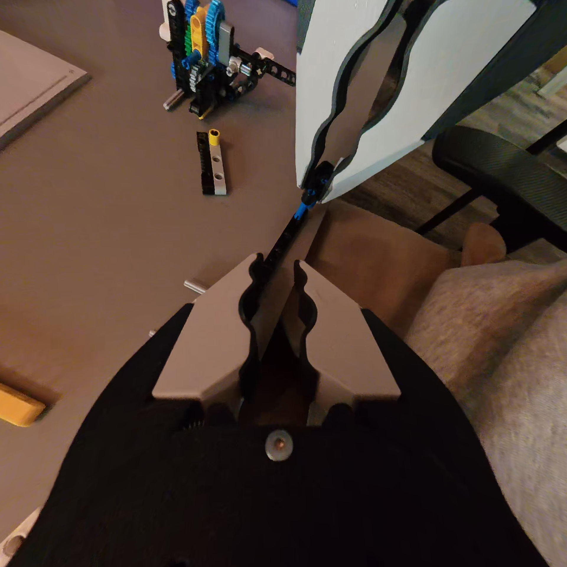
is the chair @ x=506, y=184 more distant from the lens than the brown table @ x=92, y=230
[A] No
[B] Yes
B
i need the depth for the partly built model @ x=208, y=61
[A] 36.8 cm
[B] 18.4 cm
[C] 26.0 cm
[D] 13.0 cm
B
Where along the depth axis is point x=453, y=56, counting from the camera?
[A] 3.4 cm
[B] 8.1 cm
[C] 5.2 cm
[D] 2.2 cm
B
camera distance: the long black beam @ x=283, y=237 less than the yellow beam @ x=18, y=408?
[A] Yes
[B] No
B
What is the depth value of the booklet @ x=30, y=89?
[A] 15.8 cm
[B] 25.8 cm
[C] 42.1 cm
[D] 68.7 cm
A
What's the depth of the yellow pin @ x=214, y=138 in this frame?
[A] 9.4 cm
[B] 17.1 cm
B
